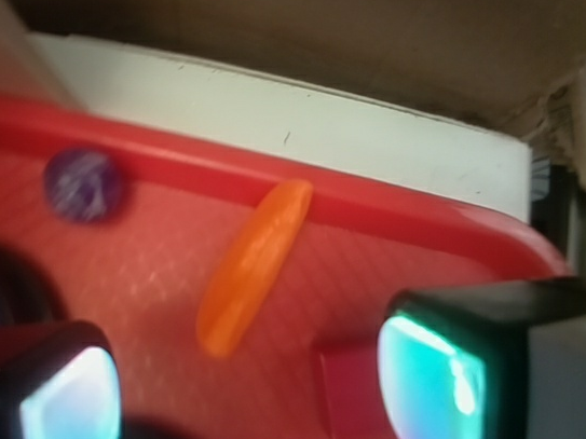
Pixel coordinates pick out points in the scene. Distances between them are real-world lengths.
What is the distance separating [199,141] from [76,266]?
0.065 m

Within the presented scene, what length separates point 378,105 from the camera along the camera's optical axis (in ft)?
0.529

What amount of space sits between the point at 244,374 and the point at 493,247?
11.0 cm

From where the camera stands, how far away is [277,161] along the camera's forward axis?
12.9 cm

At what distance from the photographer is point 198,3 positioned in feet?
0.449

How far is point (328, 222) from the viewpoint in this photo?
143 mm

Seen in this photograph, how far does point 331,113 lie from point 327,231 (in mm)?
52

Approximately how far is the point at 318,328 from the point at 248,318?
3.6 centimetres

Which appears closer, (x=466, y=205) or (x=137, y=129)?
(x=137, y=129)

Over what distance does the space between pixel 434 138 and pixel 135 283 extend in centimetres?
14.1

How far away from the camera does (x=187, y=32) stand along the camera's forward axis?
0.149m

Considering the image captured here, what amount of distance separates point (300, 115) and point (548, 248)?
0.375 feet

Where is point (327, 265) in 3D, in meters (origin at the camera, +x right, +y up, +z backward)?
(0.014, -0.018, -0.142)

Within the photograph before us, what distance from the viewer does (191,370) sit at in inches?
4.91

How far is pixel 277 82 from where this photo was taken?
155 millimetres

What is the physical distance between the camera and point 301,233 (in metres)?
0.142

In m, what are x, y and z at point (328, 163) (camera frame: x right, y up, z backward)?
(0.015, 0.024, -0.152)

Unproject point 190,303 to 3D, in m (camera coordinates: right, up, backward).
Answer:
(-0.038, -0.031, -0.129)

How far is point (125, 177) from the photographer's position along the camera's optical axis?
0.431 feet

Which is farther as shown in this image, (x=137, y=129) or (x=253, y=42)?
(x=253, y=42)
